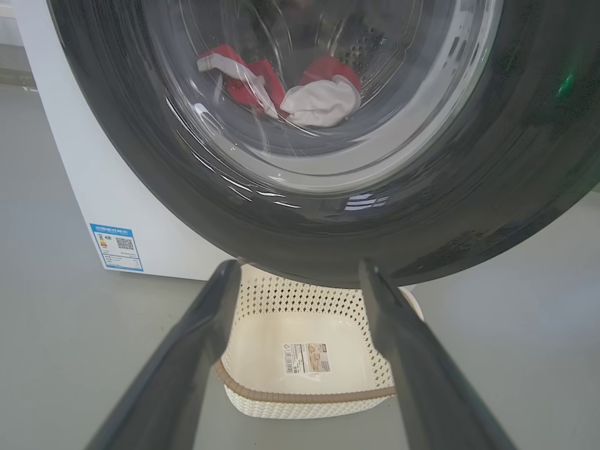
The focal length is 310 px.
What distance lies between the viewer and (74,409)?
0.422 m

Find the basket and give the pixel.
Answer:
(306, 394)

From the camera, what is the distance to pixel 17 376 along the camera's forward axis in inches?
17.22

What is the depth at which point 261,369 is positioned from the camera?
1.639 ft

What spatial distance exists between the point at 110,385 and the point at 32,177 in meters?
0.589

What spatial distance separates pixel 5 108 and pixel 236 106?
960 millimetres

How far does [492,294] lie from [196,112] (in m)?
0.715

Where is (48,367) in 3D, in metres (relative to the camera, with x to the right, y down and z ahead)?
(-0.386, 0.219, 0.455)

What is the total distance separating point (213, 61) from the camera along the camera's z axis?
1.246 ft

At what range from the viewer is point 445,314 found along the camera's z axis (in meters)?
0.638

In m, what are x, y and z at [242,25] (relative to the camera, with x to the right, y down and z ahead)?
(-0.073, -0.256, 0.381)

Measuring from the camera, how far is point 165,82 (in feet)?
1.069

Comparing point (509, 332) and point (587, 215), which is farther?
point (587, 215)

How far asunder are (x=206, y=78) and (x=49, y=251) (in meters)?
0.500

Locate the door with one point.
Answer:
[462,205]

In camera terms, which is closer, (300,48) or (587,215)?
(300,48)

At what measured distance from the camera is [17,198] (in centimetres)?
67.2

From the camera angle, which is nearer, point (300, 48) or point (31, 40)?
point (31, 40)

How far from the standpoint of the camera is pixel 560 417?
0.513m
